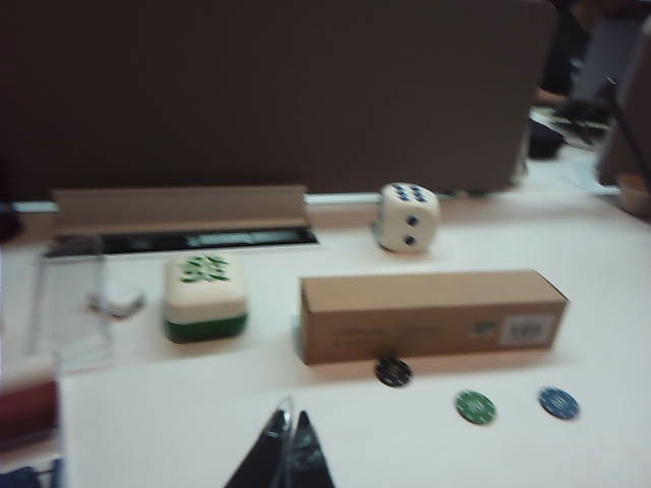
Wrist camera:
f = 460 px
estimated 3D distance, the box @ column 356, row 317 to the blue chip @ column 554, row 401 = 21.7 centimetres.
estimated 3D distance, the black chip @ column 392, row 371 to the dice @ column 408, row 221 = 25.7 centimetres.
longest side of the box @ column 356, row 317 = 29.1 centimetres.
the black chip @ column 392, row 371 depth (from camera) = 48.3 centimetres.
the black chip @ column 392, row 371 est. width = 3.8 centimetres.
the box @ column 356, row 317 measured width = 8.9 centimetres.
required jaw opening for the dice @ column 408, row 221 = 8.8 centimetres.
